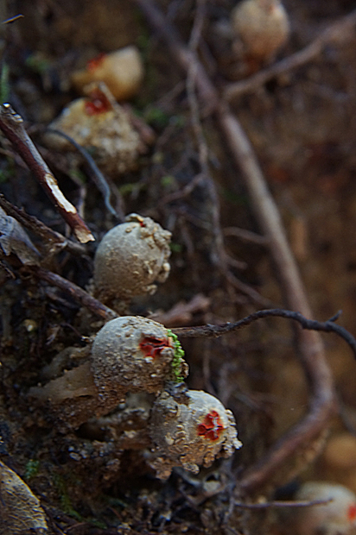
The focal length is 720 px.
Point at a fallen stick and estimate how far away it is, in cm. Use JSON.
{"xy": [72, 292], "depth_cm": 11.8}
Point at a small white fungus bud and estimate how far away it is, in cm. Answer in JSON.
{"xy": [113, 72], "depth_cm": 16.7}
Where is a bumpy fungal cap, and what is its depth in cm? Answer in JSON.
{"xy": [134, 356], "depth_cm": 10.3}
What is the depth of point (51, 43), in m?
0.173
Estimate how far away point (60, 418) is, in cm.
11.7
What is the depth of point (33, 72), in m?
0.167
